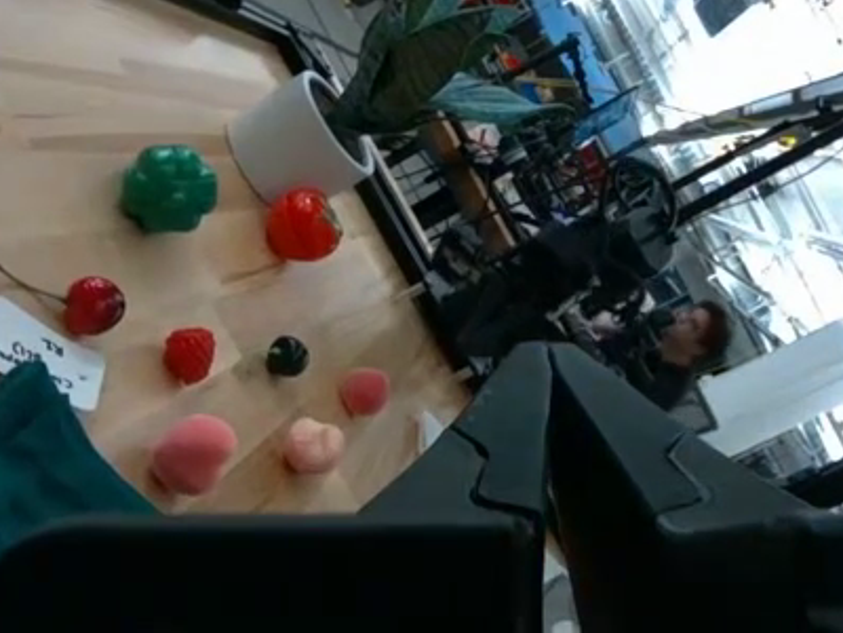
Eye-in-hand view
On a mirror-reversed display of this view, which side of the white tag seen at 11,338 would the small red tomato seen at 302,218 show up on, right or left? left
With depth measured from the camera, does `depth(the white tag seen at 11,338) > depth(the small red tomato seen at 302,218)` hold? no
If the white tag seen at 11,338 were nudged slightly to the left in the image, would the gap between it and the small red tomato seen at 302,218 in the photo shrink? no
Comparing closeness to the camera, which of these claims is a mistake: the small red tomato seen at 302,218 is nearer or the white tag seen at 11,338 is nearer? the small red tomato is nearer
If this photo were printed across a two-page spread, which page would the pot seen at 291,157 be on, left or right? left
